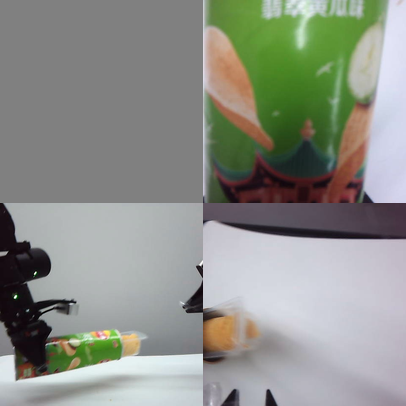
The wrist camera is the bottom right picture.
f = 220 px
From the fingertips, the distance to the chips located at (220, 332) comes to 0.158 m.
